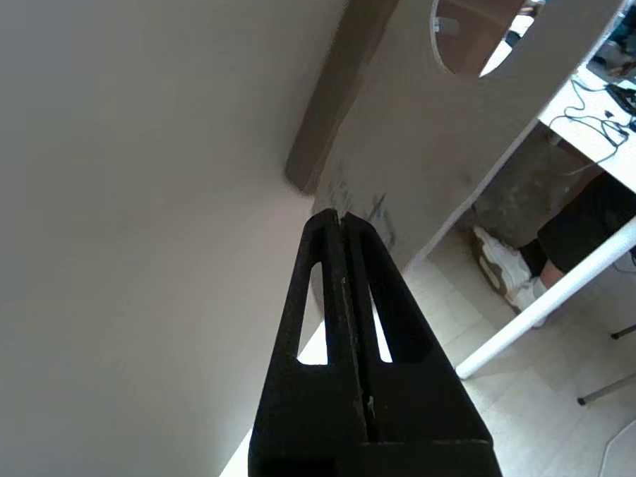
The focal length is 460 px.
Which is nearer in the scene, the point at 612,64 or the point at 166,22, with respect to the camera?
the point at 166,22

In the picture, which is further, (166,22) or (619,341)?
(619,341)

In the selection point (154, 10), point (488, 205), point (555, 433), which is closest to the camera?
point (154, 10)

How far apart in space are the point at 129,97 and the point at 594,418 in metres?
1.653

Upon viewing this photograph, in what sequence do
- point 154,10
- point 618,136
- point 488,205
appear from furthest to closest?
1. point 488,205
2. point 618,136
3. point 154,10

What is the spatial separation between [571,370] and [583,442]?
0.743 feet

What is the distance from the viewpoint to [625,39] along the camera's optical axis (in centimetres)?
110.2

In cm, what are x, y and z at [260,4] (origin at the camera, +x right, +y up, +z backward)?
(-2.3, 9.0, -17.8)

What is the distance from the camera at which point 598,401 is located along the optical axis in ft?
4.825

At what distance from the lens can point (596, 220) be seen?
4.155 feet

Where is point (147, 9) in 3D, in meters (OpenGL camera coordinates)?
(-0.061, 0.082, -0.163)

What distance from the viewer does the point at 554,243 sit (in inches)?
54.56

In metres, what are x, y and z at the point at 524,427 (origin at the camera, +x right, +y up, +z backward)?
(0.576, -0.534, -1.314)

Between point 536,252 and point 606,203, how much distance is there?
0.407 metres

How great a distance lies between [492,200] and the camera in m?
1.781

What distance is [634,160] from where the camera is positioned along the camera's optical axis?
86.2 cm

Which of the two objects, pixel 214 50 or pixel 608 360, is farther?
pixel 608 360

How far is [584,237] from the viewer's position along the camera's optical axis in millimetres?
1300

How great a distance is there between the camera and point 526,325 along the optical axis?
3.653 feet

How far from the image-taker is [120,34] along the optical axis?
6.56 inches

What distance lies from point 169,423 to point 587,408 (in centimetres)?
139.1

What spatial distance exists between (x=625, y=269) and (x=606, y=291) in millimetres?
208

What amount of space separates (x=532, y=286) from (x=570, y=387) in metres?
0.335
